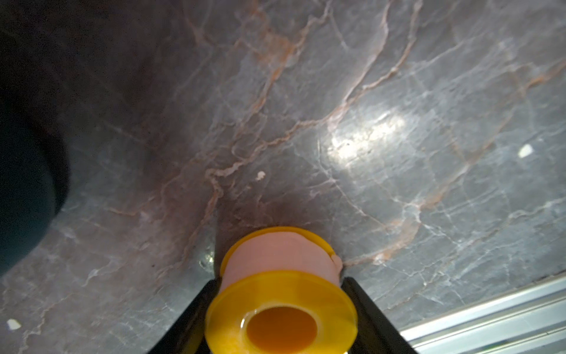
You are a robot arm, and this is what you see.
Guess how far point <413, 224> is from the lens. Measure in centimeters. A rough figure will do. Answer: Approx. 9 cm
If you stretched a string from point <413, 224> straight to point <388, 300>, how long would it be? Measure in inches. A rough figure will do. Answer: Approx. 2 in
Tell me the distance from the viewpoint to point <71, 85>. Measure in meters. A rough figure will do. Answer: Approx. 0.06 m
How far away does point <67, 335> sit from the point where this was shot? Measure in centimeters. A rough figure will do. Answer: Approx. 11 cm
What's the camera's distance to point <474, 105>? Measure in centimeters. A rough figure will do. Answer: Approx. 7 cm
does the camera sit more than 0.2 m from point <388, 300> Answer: No
